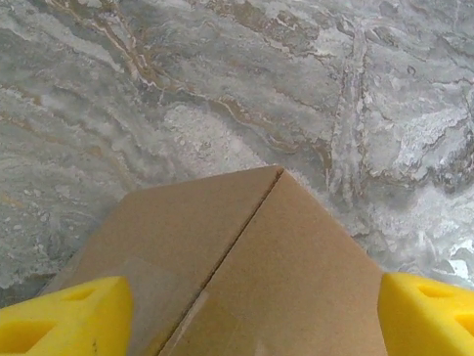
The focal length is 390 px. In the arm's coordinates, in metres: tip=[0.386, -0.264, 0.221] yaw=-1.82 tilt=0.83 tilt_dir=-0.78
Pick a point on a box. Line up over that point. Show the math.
Box: pixel (255, 291)
Spot straight below the gripper: (210, 285)
Gap right in the picture ~ 0.016 m
Gap up in the picture ~ -0.003 m
Picture right, in the arm's axes = (cos(yaw), sin(yaw)) = (cos(-1.82), sin(-1.82)) = (-0.247, -0.969)
Picture up, in the arm's axes = (-sin(yaw), cos(yaw)) = (0.969, -0.247)
Move = gap right * picture right + gap up * picture up = 0.016 * (-0.247, -0.969) + (-0.003) * (0.969, -0.247) = (-0.007, -0.015) m
Goal = tip + move = (0.386, -0.264) + (-0.007, -0.015) = (0.379, -0.279) m
Distance to move = sqrt((-0.007)**2 + (-0.015)**2) = 0.017 m
Lined up to begin with (within 0.02 m)? 0.017 < 0.02, so yes
